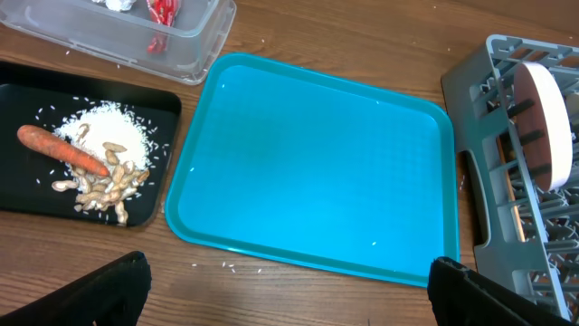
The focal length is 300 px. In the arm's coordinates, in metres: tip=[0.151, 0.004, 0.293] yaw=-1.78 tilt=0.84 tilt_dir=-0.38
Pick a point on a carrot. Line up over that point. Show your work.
Carrot: at (62, 151)
Where the gripper would land: (244, 275)
Offset right in the image ≈ -0.230 m
Offset up in the image ≈ 0.137 m
Image right, in the arm's axes = (cos(yaw), sin(yaw)) = (cos(-1.78), sin(-1.78)) = (-0.208, -0.978)
Image up, in the arm's axes = (-sin(yaw), cos(yaw)) = (0.978, -0.208)
Move = offset right × image right + offset up × image up = -0.230 × (-0.208, -0.978) + 0.137 × (0.978, -0.208) = (0.182, 0.196) m
Goal = tip + move = (0.151, 0.004) + (0.182, 0.196) = (0.333, 0.200) m
Distance to move = √(0.182² + 0.196²) = 0.267 m
Lined up to begin with (within 0.02 m)? 0.267 ≥ 0.02, so no
